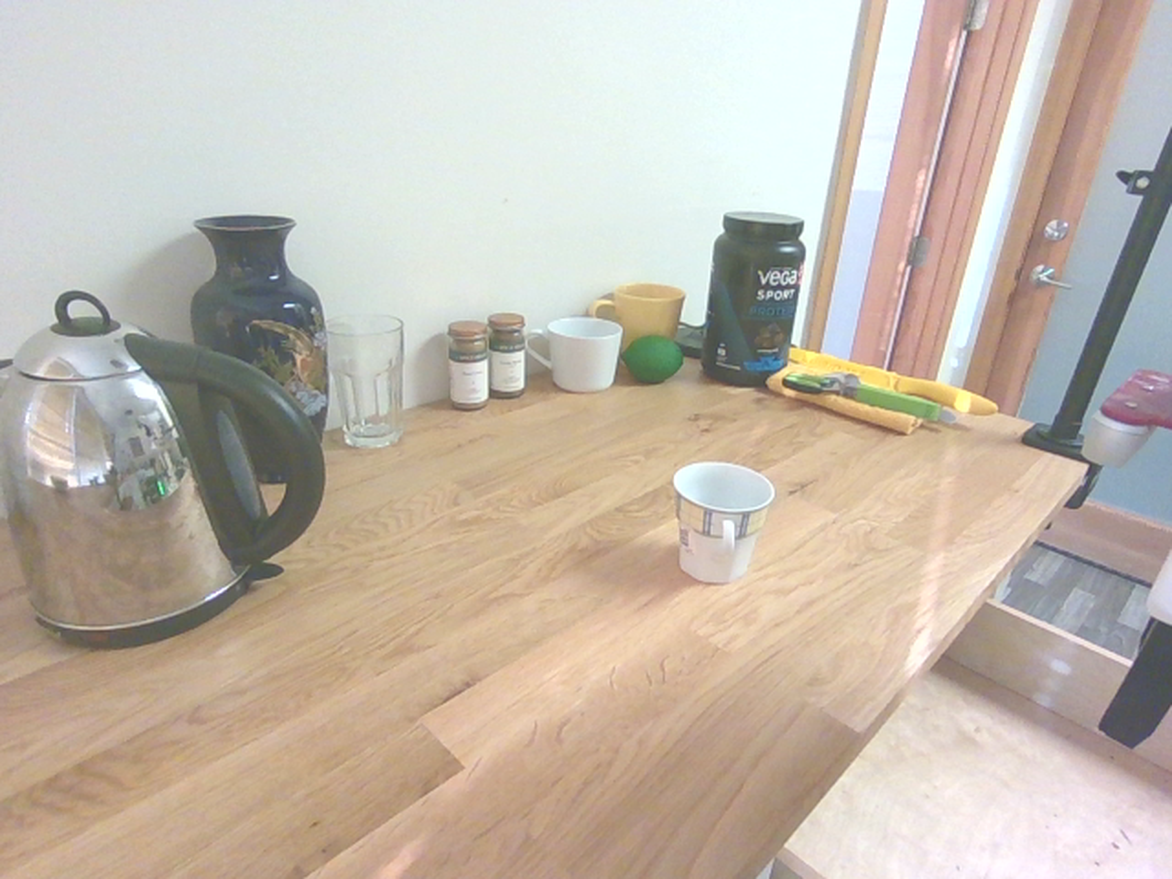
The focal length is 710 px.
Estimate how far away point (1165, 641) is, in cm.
34.7
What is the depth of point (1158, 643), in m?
0.35
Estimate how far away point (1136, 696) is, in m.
0.37
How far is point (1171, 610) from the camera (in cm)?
30.8
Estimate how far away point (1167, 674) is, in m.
0.35
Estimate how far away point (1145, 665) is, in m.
0.36
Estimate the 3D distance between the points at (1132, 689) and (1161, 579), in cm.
9.8
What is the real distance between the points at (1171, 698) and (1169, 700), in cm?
0.2
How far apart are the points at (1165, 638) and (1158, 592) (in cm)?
5.8
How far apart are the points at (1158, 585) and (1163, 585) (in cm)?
0.2
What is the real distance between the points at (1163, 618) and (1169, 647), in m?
0.05
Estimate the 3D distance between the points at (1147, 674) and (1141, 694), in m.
0.01
